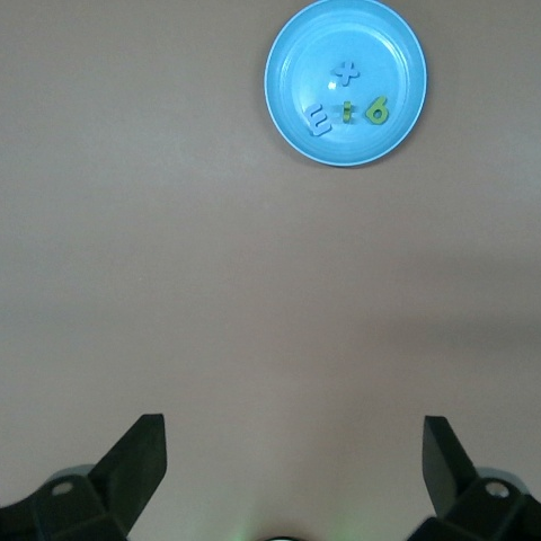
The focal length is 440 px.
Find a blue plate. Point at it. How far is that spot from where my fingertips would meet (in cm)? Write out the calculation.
Where the fingertips would meet: pixel (293, 440), depth ~ 16.4 cm
Blue plate: pixel (346, 76), depth ~ 55.0 cm
Ahead = object depth - fingertip depth = 55.0 - 16.4 = 38.6 cm
Right of the fingertips ~ 4.2 cm
Down from the fingertips ~ -31.4 cm
Distance = sqrt(ahead**2 + right**2 + down**2) = sqrt(38.6**2 + 4.2**2 + (-31.4)**2) = 49.9 cm
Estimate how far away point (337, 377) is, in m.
0.629
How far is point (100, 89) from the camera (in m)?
0.574
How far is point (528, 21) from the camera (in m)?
0.536
